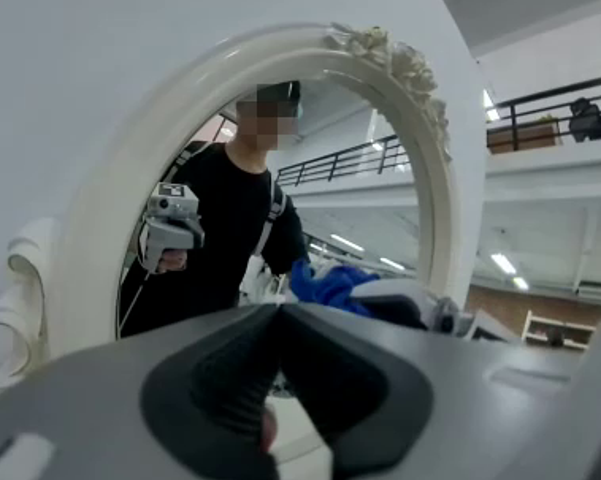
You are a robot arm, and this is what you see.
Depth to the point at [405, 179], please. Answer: About 118.8 inches
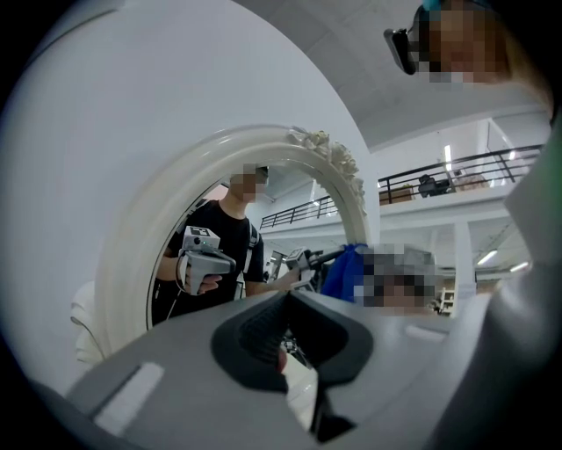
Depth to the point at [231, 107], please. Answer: About 6.1 inches
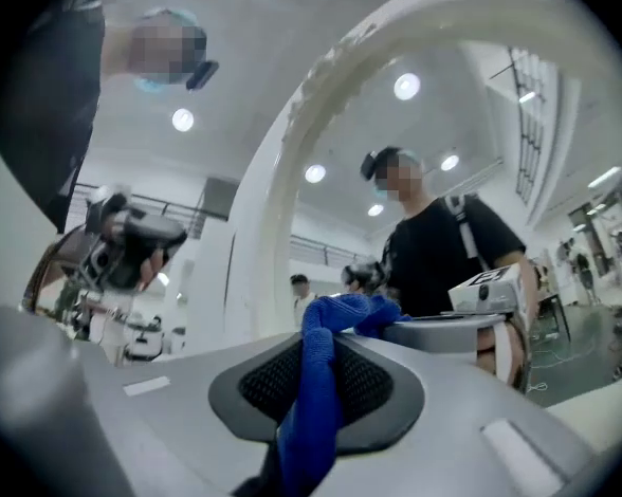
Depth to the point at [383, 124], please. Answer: About 132.1 inches
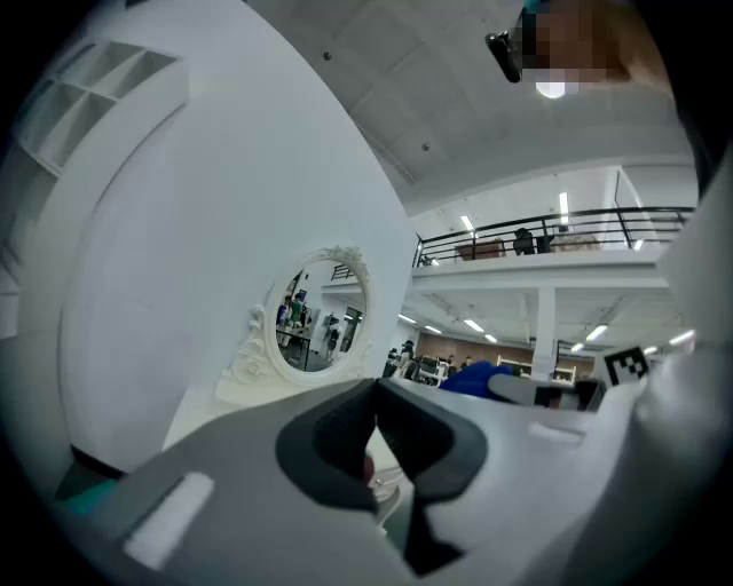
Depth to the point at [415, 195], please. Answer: About 172.1 inches
